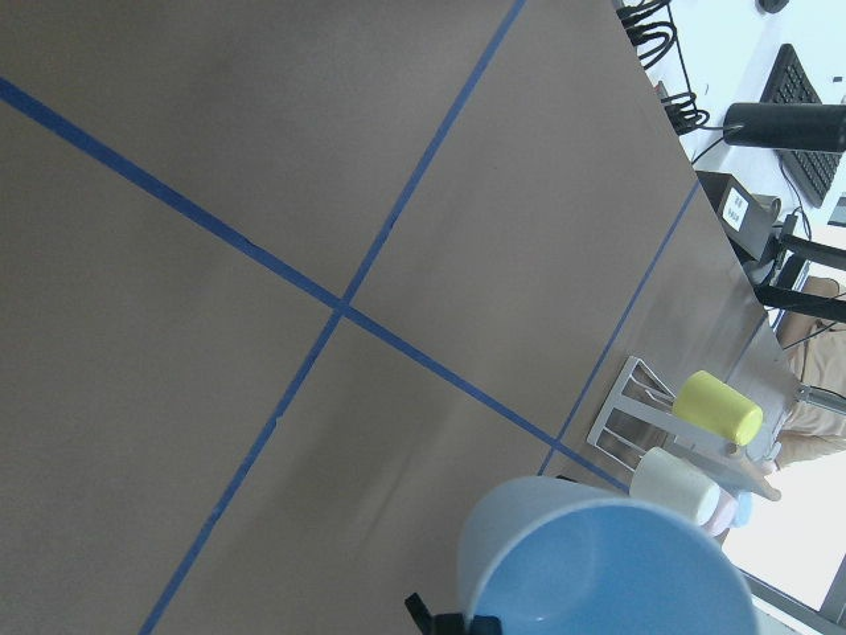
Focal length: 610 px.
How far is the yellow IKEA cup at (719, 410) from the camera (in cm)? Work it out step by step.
Real span ≈ 5.9 cm
Edge pixels: (710, 430), (730, 388)
Span in the image = √((730 − 710)² + (430 − 388)²) = 47 px
Distance = focal length × real span ÷ span in the image = 610 × 5.9 ÷ 47 = 76.6 cm
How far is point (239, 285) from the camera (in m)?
0.43
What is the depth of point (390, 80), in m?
0.47
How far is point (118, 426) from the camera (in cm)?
40.7
